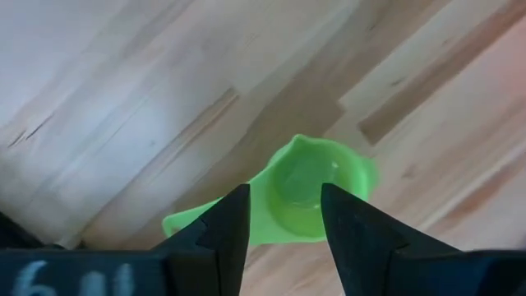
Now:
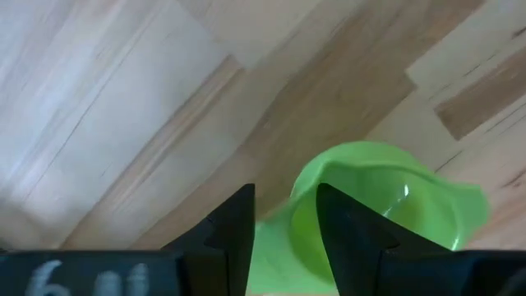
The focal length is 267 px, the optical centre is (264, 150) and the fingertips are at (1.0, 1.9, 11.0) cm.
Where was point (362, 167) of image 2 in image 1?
[314, 144]
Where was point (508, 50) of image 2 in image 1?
[390, 93]
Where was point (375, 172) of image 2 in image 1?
[320, 148]
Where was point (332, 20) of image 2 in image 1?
[295, 68]
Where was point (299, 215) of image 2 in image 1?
[274, 178]
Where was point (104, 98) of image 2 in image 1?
[139, 114]
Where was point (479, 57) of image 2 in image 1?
[377, 95]
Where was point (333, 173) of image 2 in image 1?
[297, 149]
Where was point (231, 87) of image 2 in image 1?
[230, 107]
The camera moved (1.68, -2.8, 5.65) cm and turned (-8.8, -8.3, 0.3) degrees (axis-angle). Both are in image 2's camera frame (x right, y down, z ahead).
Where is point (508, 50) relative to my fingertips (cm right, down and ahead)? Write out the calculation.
Match in image 1: (390, 93)
Lens distortion: small
Corrected for the turn = (390, 93) rotated by (8.8, 8.3, -0.3) degrees = (449, 40)
Shift in x = 449 - 508 = -59 px
Pixels from centre = 449 - 264 = 185 px
Depth = (focal length · move right - pixels from centre · move ahead) / shift = (267 · 1.68 - 185 · 5.65) / (-59) = (448.56 - 1045.25) / (-59) = -596.69 / (-59) = 10.1 cm
Right of the camera = (x - centre x) · depth / focal length = (508 - 264) · 10.1 / 267 = 9.2 cm
Down from the camera = (y - centre y) · depth / focal length = (50 - 150) · 10.1 / 267 = -3.8 cm
Offset = (right, down, depth) - fingertips = (9.2, -3.8, 10.1) - (1.0, 1.9, 11.0) = (8.2, -5.7, -0.9) cm
Is that point where the fingertips would close? no
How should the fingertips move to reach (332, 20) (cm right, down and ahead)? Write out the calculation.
Match in image 1: (295, 68)
Lens distortion: small
Corrected for the turn = (295, 68) rotated by (8.8, 8.3, -0.3) degrees = (338, 17)
Shift in x = 338 - 332 = 6 px, too small to triangulate
Estimated depth ≈ 10.4 cm
Right of the camera = (x - centre x) · depth / focal length = (332 - 264) · 10.4 / 267 = 2.6 cm
Down from the camera = (y - centre y) · depth / focal length = (20 - 150) · 10.4 / 267 = -5.1 cm
Offset = (right, down, depth) - fingertips = (2.6, -5.1, 10.4) - (1.0, 1.9, 11.0) = (1.6, -7.0, -0.6) cm
Is that point where the fingertips would close? no
